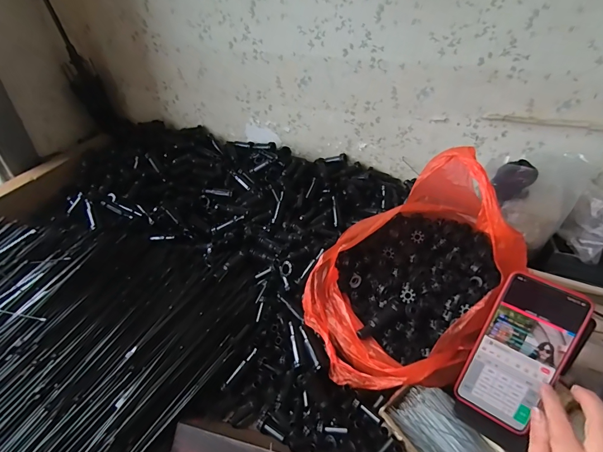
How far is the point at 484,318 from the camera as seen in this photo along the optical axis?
0.39 m

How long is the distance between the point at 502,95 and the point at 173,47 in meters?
0.63

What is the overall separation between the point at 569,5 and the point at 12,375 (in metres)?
0.90

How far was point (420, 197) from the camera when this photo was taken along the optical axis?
48.1cm

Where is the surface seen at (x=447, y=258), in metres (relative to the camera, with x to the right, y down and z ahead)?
(0.208, 0.046, 0.485)

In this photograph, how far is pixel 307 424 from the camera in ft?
1.36

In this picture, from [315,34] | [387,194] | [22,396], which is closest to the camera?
[22,396]

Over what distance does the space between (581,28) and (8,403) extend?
35.85 inches

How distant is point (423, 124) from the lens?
643 millimetres

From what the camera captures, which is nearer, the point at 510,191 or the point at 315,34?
the point at 510,191

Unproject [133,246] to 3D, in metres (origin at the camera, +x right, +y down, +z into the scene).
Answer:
(-0.299, 0.036, 0.609)

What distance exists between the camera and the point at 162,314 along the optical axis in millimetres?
503

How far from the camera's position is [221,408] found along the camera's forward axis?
0.44 metres

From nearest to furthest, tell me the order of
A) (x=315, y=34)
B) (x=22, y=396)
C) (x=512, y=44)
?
(x=22, y=396) < (x=512, y=44) < (x=315, y=34)

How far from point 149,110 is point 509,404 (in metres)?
0.90

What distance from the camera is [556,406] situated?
320mm

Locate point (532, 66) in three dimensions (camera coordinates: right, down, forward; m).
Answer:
(0.364, -0.251, 0.537)

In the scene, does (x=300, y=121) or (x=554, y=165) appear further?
(x=300, y=121)

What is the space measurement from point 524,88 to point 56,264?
81.0cm

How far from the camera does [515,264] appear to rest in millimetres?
405

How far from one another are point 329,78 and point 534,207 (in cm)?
41.4

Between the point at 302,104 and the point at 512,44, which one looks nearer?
the point at 512,44

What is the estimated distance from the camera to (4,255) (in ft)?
1.75
